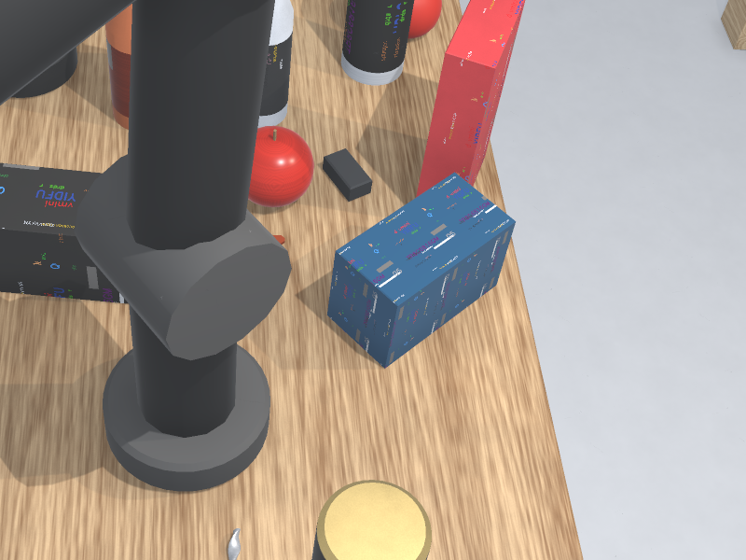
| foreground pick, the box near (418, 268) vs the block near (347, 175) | The box. |
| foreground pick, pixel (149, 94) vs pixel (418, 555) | Pixel (149, 94). |
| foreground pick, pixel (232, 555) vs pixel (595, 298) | Pixel (232, 555). |
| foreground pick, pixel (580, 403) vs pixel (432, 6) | Pixel (432, 6). |
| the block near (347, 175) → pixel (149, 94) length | 41.9 centimeters. |
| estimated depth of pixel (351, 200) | 98.8 centimeters. |
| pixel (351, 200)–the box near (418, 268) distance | 15.8 centimeters. |
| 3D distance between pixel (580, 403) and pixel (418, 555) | 137.5 centimeters. |
